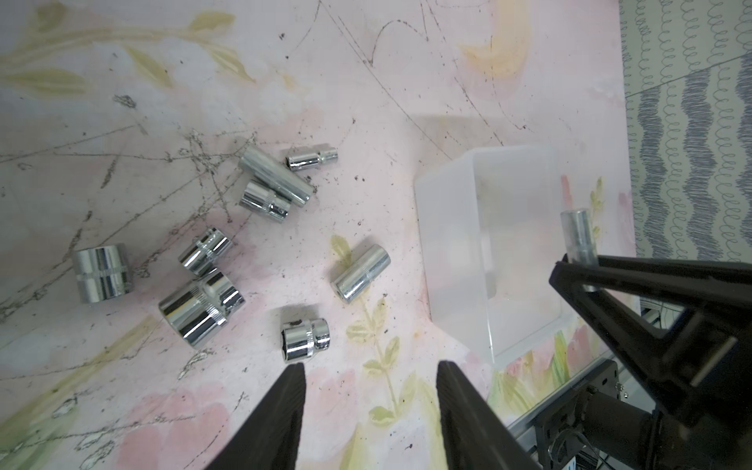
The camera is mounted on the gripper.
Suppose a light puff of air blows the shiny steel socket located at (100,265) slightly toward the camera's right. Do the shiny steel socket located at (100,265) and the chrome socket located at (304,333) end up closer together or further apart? closer together
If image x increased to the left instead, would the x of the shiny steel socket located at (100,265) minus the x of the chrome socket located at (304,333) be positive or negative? positive
